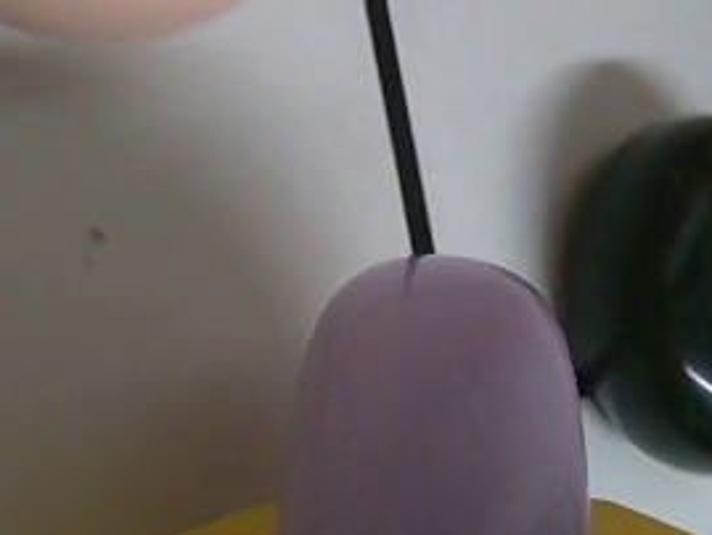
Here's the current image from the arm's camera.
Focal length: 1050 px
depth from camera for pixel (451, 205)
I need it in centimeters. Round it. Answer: 13 cm
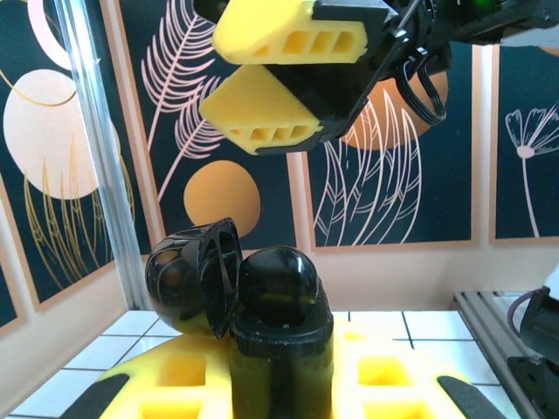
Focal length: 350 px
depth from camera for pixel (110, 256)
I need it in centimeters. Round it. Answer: 79 cm
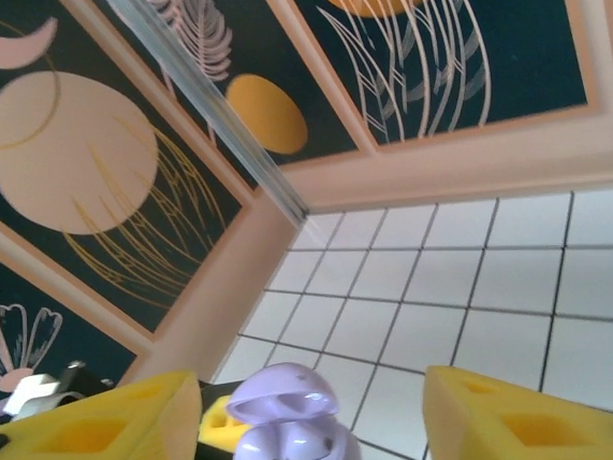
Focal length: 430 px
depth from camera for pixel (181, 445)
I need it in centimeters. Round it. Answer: 8 cm
